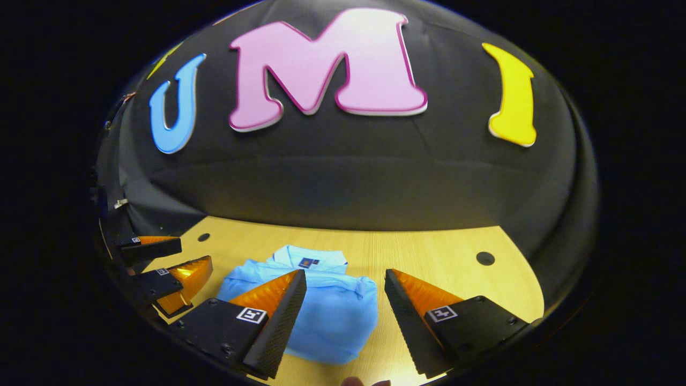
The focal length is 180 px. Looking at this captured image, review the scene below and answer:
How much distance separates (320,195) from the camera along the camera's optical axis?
0.37m

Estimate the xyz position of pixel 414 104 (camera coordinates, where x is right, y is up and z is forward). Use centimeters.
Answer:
(11.4, 17.2, 22.4)

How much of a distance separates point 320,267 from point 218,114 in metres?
0.44

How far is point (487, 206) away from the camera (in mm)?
342

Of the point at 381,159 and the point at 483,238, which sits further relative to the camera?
the point at 483,238

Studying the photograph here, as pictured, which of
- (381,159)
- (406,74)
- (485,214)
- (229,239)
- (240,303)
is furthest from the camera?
(229,239)

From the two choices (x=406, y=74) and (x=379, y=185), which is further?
(x=379, y=185)

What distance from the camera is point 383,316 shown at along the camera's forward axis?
22.3 cm

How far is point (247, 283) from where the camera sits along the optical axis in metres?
0.27

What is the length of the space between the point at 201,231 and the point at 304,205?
435mm

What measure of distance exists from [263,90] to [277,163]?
0.555ft

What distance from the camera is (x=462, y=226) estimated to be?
0.41 metres

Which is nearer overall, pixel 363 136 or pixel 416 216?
pixel 363 136

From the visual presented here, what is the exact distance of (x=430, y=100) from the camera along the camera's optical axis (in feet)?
0.70

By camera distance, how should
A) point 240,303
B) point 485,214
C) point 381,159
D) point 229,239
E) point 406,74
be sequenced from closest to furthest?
point 240,303 < point 406,74 < point 381,159 < point 485,214 < point 229,239

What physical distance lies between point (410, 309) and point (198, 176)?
56.3 cm

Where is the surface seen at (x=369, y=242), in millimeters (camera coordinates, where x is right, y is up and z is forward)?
(68, -130, 431)

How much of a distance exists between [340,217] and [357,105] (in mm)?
292

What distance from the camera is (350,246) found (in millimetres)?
421

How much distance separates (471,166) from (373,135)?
21.2cm

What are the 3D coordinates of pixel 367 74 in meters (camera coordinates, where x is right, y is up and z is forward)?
(0.038, 0.220, 0.202)

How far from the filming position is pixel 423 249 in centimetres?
38.3

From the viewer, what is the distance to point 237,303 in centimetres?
7.4
